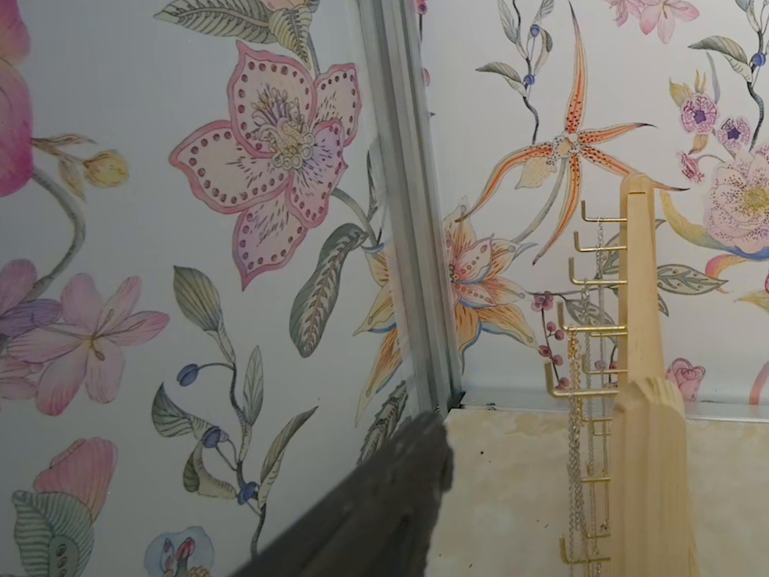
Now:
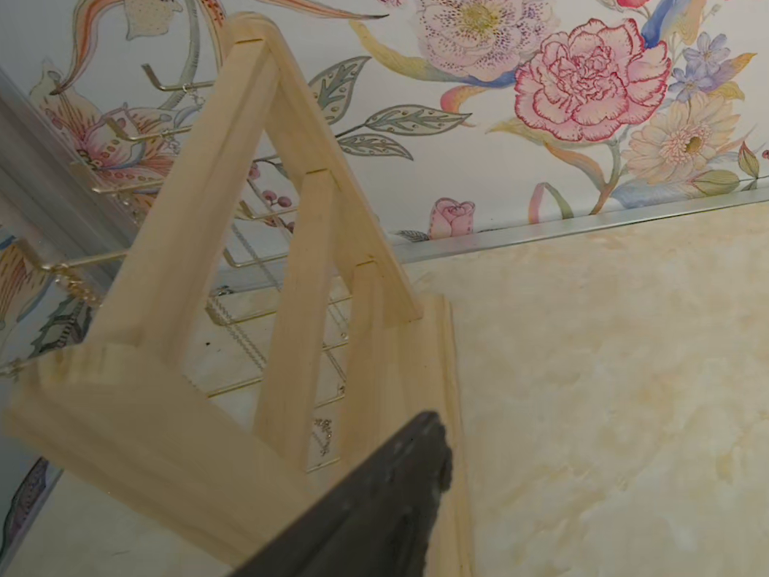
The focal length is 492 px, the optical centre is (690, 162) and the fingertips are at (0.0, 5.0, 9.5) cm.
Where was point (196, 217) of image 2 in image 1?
[650, 306]
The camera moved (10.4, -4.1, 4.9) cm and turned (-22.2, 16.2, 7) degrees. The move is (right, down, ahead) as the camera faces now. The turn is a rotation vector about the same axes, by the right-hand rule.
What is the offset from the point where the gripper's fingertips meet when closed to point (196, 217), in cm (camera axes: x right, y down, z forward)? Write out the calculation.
Match in image 1: (650, 306)
Lens distortion: small
Without the rotation = (650, 306) rotated by (22.2, -16.2, -7) degrees = (513, 126)
Parallax in x = 513 - 196 = 317 px
Pixels from centre = 513 - 690 = -177 px
Depth = (focal length * move right - pixels from centre * move ahead) / parallax = (492 * 10.4 - (-177) * 4.9) / 317 = (5116.8 - (-867.3)) / 317 = 5984.1 / 317 = 18.9 cm
Right of the camera = (x - centre x) * depth / focal length = (196 - 690) * 18.9 / 492 = -19.0 cm
Down from the camera = (y - centre y) * depth / focal length = (217 - 162) * 18.9 / 492 = 2.1 cm
From the fingertips = (right, down, depth) - fingertips = (-19.0, 2.1, 18.9) - (0.0, 5.0, 9.5) = (-19.0, -2.9, 9.4) cm
Between the fingers? no
